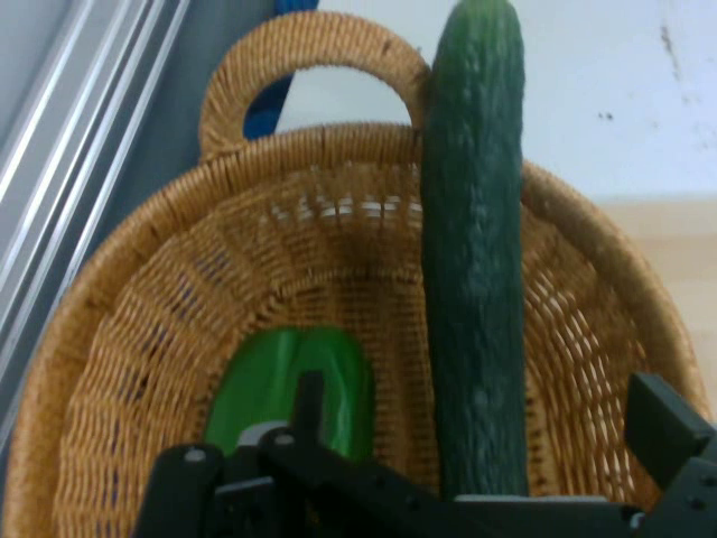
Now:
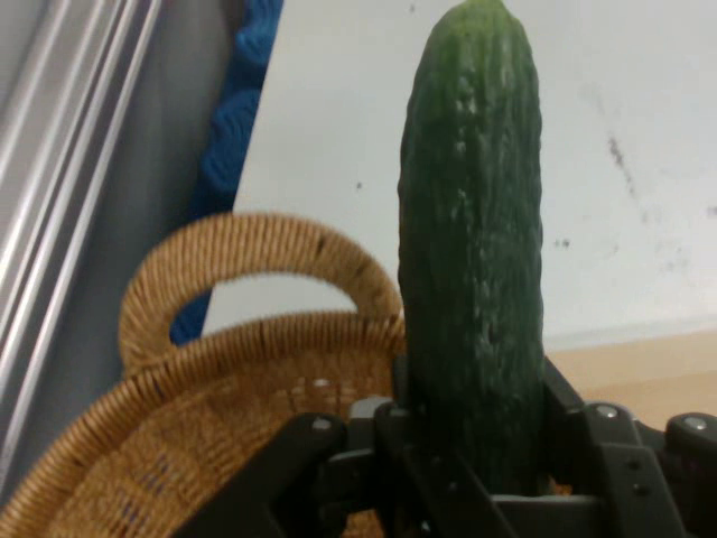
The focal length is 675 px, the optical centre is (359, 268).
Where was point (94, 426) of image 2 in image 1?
[172, 200]
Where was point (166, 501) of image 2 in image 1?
[221, 294]
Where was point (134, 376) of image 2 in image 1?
[210, 160]
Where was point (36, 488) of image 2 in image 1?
[118, 244]
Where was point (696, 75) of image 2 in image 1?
out of view
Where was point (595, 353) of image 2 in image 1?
[622, 211]
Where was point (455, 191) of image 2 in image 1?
moved
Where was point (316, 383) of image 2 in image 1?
[364, 201]
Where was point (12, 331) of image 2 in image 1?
[84, 167]
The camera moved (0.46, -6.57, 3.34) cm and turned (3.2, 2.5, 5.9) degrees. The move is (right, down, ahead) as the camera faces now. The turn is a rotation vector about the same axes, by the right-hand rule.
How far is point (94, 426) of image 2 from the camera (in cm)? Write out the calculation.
Same point in image 1: (172, 200)
Lens distortion: small
With the camera's turn undone = (172, 200) rotated by (-3.2, -2.5, -5.9) degrees = (136, 258)
Shift in y = 258 - 426 = -168 px
Pixels from centre = 258 - 268 = -10 px
Depth = (focal length · move down - pixels from centre · move ahead) / shift = (675 · (-6.57) - (-10) · 3.34) / (-168) = (-4434.75 - (-33.4)) / (-168) = -4401.35 / (-168) = 26.2 cm
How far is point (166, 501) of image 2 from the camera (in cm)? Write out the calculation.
Same point in image 1: (221, 294)
Lens distortion: small
With the camera's turn undone = (221, 294) rotated by (-3.2, -2.5, -5.9) degrees = (195, 348)
Shift in y = 348 - 501 = -153 px
Pixels from centre = 348 - 268 = 80 px
Depth = (focal length · move down - pixels from centre · move ahead) / shift = (675 · (-6.57) - 80 · 3.34) / (-153) = (-4434.75 - 267.2) / (-153) = -4701.95 / (-153) = 30.7 cm
